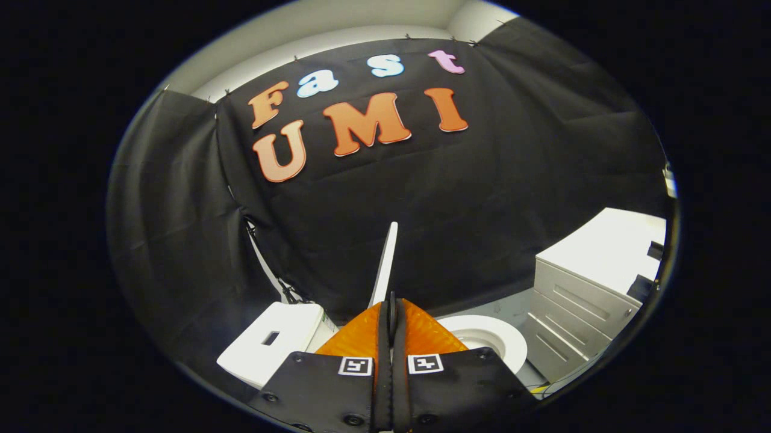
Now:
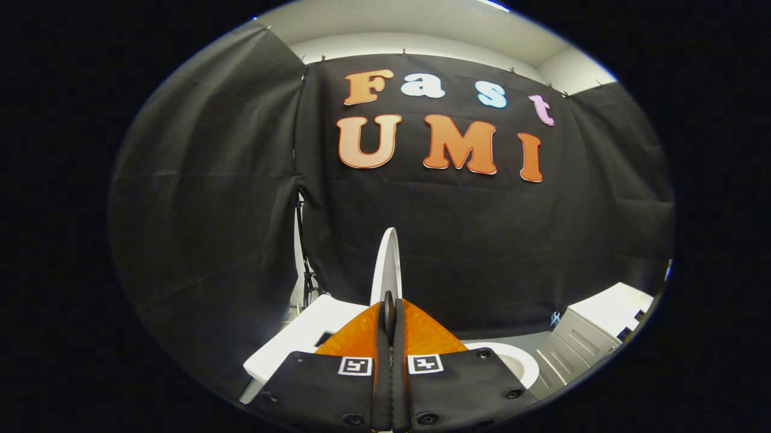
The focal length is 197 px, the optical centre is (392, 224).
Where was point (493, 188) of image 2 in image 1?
[415, 151]
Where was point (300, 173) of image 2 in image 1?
[242, 203]
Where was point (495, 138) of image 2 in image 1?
[399, 103]
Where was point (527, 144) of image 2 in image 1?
[438, 97]
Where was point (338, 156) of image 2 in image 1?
[264, 177]
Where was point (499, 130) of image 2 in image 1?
[401, 95]
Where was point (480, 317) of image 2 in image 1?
[467, 283]
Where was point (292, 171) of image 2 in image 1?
[234, 204]
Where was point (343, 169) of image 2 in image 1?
[272, 186]
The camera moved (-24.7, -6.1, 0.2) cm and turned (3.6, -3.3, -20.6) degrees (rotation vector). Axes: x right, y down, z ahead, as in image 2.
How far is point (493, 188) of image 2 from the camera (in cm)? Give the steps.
Match in image 1: (415, 151)
Lens distortion: too large to triangulate
Depth by eye: about 95.8 cm
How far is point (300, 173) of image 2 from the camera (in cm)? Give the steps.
Match in image 1: (242, 203)
Lens distortion: too large to triangulate
Depth by eye: about 108.4 cm
